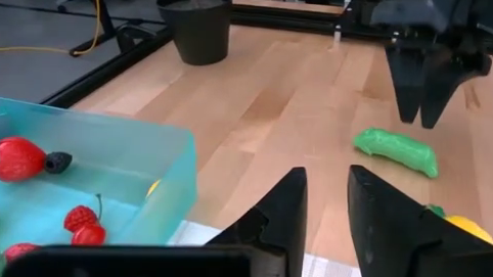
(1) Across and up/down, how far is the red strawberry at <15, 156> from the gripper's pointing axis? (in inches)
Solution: left 11.0 in, down 3.2 in
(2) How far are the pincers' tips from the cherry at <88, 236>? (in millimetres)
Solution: 236 mm
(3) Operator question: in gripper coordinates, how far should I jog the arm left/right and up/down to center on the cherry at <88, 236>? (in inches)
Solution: left 6.7 in, down 4.5 in
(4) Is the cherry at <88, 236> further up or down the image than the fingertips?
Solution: down
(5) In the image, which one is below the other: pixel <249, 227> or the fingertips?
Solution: pixel <249, 227>
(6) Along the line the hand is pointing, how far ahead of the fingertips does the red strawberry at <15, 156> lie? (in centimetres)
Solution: 19.5 cm
